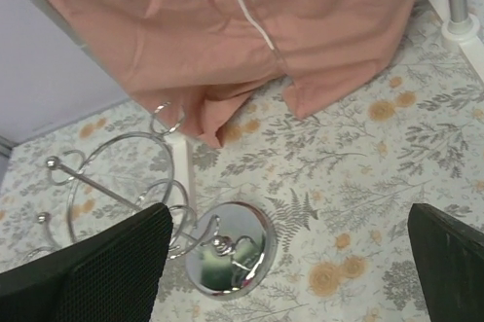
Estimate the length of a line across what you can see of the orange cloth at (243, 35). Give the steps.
Real size: about 43.4 cm
Edge pixels: (81, 35), (401, 35)
Size in pixels = 401 - 81 = 320 px
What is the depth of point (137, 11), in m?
0.527
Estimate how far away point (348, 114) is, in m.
0.663
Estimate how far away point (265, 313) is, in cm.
56.2
